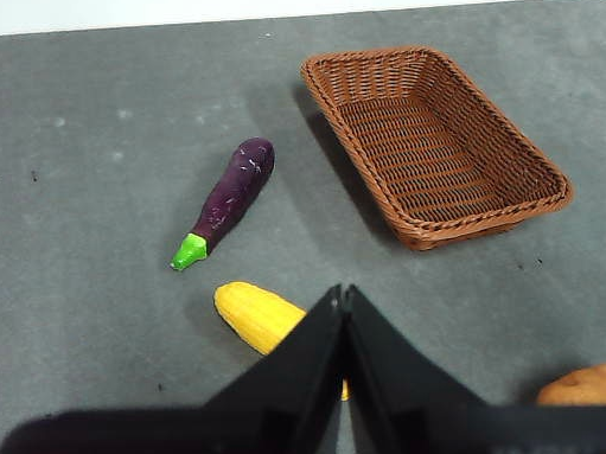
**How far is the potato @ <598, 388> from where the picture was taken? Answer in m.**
Approximately 0.398 m

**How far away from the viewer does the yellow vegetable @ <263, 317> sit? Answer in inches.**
Approximately 15.7 in

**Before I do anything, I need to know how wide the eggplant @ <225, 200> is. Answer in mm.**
Approximately 36 mm

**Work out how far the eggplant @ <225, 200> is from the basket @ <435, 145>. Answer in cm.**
Approximately 27.0 cm

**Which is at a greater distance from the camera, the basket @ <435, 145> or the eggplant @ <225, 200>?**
The basket

